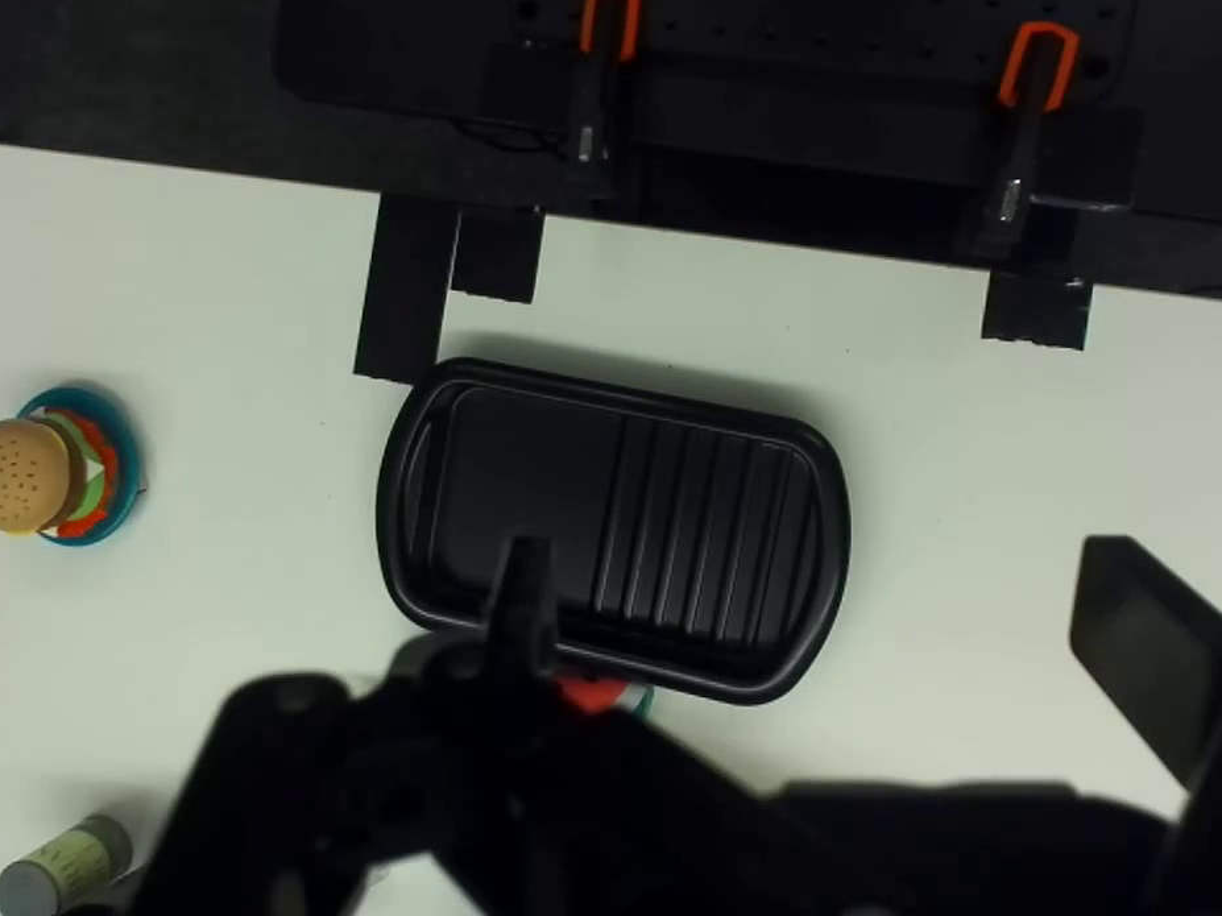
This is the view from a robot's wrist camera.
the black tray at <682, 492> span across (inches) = 6
